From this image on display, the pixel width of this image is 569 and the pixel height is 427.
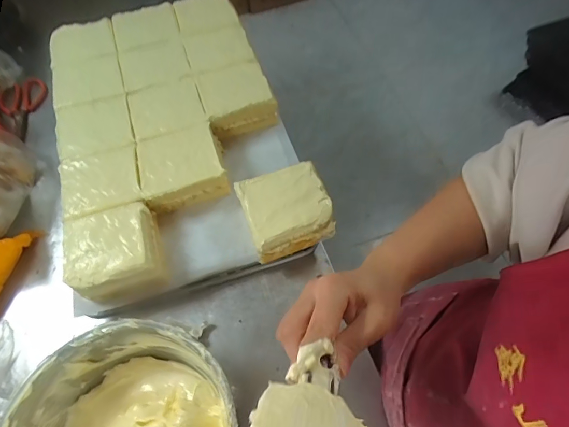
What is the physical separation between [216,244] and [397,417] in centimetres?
33.8

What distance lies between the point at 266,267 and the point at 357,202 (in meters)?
1.04

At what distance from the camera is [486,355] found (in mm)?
304

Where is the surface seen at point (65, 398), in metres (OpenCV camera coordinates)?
(-0.280, 0.236, 0.498)

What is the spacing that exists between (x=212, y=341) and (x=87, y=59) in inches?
21.85

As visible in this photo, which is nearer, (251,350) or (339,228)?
(251,350)

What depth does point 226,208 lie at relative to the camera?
60.6cm

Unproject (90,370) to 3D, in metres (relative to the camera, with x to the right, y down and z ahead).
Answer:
(-0.258, 0.209, 0.517)

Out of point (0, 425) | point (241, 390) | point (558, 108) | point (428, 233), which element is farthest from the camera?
point (558, 108)

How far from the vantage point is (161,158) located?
0.61 metres

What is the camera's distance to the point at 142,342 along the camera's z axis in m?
0.52

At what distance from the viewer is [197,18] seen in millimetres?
784

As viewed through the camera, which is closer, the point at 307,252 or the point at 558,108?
the point at 307,252

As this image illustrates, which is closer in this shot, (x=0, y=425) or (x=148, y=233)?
(x=0, y=425)

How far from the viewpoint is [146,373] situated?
53.2 cm

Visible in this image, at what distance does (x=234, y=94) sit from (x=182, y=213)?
0.22 m

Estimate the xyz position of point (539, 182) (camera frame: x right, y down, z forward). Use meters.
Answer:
(0.195, -0.024, 0.296)

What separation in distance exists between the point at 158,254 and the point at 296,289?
8.44 inches

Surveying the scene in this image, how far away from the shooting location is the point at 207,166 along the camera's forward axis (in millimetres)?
610

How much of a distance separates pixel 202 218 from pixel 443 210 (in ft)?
1.23

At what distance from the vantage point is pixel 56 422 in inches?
19.45

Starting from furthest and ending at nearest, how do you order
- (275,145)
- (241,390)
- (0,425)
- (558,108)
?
1. (558,108)
2. (275,145)
3. (241,390)
4. (0,425)

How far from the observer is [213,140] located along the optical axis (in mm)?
643
